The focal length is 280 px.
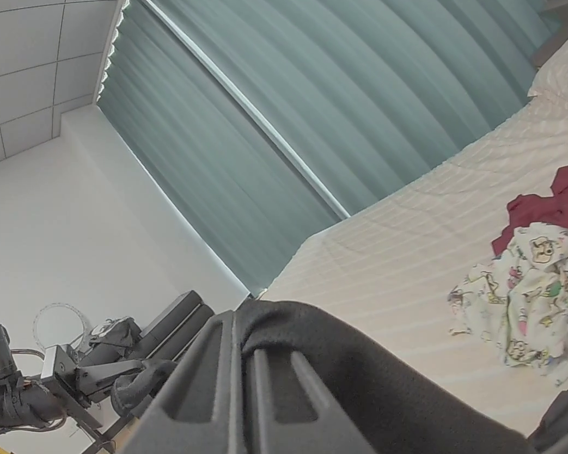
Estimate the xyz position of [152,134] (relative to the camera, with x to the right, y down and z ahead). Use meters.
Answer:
(-1.299, -0.893, 2.479)

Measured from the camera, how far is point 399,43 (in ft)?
4.089

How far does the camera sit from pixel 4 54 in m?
1.203

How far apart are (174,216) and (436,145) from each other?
8.158 ft

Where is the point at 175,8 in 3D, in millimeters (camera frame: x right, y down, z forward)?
(-783, -1624, 1602)

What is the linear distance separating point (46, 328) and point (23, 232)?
3.169 feet

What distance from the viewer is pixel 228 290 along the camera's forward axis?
297.6 cm

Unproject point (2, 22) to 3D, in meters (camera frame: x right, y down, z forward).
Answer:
(-1.923, -1.333, 0.985)

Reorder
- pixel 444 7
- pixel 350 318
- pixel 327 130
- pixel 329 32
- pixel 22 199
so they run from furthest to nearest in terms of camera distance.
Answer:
pixel 22 199, pixel 327 130, pixel 329 32, pixel 444 7, pixel 350 318

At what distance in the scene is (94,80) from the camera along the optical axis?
2343 mm

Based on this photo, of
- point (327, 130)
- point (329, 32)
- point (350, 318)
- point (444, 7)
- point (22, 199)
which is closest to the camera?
point (350, 318)

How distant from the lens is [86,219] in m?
2.504

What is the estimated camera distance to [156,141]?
2512 millimetres

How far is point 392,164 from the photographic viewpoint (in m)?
1.663

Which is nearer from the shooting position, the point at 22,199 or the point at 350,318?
the point at 350,318

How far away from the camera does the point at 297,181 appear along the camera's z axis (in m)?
2.037

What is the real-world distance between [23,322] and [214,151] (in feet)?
7.718

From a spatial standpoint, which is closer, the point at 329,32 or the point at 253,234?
the point at 329,32

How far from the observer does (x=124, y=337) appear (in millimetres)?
2097

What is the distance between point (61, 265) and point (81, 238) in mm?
345

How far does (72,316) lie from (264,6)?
9.805 ft

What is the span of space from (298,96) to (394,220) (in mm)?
991

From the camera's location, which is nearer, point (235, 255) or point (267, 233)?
point (267, 233)
